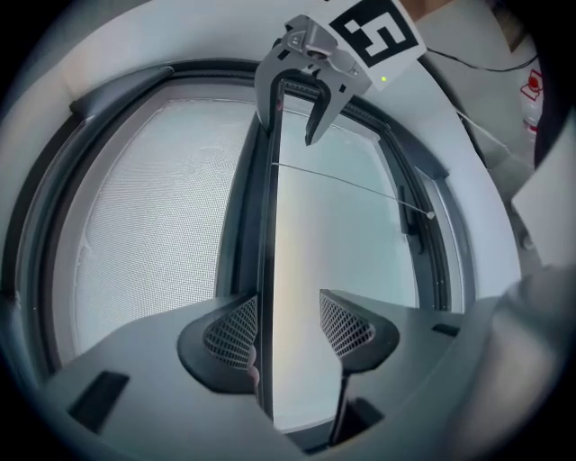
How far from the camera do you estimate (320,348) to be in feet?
0.55

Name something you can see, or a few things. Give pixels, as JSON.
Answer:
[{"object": "bar", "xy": [267, 269]}]

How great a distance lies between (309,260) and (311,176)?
0.17 meters

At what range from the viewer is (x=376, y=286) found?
0.760 feet

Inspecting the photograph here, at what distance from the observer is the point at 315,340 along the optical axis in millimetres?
170

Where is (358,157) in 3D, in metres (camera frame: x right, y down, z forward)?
(0.216, -0.222, 0.370)

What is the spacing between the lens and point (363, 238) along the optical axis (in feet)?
0.86

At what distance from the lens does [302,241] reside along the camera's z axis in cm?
22.0

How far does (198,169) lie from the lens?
0.21 meters

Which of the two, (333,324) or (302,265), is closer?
(333,324)

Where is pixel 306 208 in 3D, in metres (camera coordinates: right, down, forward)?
(0.031, -0.036, 0.245)

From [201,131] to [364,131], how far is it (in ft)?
1.71

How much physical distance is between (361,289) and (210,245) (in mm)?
264

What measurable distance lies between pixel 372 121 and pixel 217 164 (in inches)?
20.27

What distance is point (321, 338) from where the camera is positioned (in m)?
0.17

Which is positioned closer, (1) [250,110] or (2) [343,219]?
(2) [343,219]

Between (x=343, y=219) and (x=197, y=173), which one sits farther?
(x=343, y=219)

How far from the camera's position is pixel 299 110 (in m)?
0.35
